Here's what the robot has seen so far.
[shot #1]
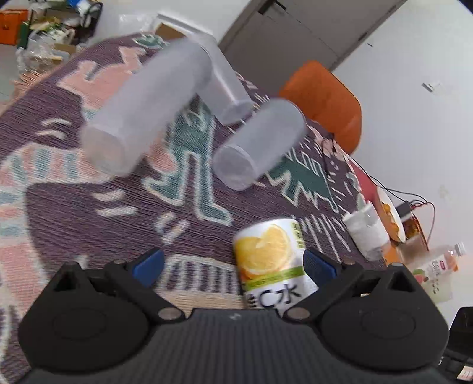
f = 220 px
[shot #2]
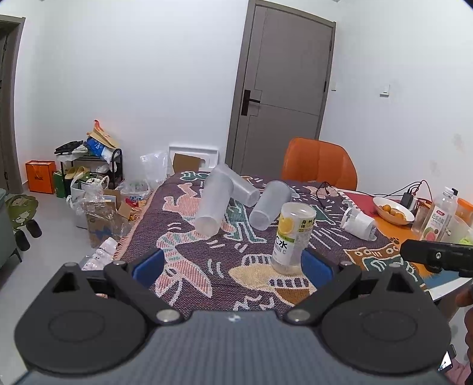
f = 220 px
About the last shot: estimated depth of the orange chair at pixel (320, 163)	1.147 m.
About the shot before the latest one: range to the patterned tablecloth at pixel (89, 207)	0.143 m.
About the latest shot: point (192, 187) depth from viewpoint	0.691 m.
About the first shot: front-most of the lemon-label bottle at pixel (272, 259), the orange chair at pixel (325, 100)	The lemon-label bottle.
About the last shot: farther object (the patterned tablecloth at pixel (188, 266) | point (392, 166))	Point (392, 166).
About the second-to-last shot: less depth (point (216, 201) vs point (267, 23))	Point (216, 201).
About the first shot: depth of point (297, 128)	0.288 m.
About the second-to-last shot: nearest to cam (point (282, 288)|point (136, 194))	Point (282, 288).
